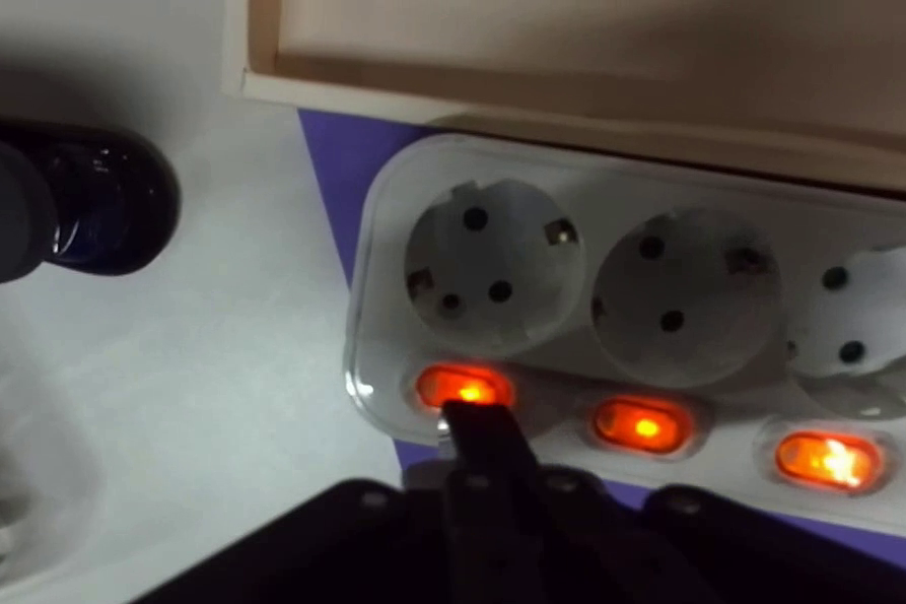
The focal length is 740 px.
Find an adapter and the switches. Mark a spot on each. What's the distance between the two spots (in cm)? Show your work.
Adapter: at (706, 294), depth ≈ 17.9 cm
Switches: at (644, 425), depth ≈ 17.3 cm
Offset in the image plane ≈ 3.5 cm
Depth offset = 17.9 - 17.3 = 0.6 cm
Straight-line distance = √(offset in the image plane² + depth offset²) = √(3.5² + 0.6²) = 3.6 cm
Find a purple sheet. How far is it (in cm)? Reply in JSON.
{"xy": [341, 162], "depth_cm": 20.3}
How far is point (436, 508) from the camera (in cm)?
12.8
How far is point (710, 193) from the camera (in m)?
0.160
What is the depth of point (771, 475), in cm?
17.4
